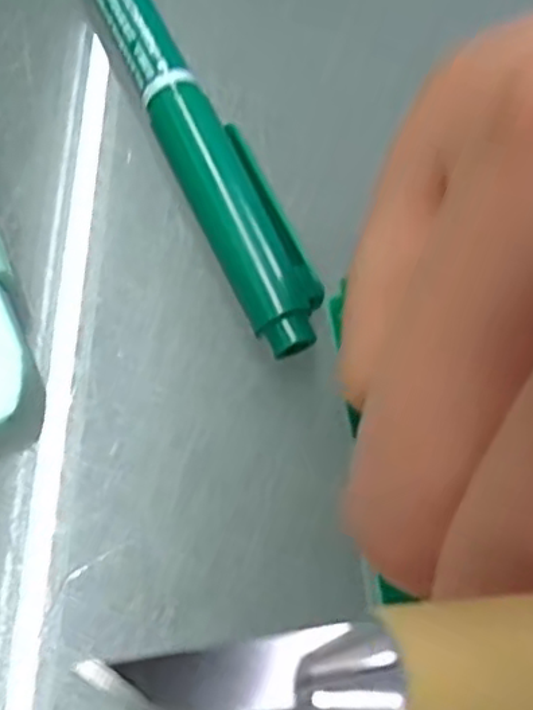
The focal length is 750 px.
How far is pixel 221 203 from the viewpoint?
11.9cm

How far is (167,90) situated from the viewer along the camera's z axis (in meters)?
0.124

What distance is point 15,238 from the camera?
123 mm

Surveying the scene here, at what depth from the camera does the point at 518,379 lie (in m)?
0.071

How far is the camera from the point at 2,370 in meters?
0.104

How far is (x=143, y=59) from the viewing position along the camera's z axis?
0.412 ft
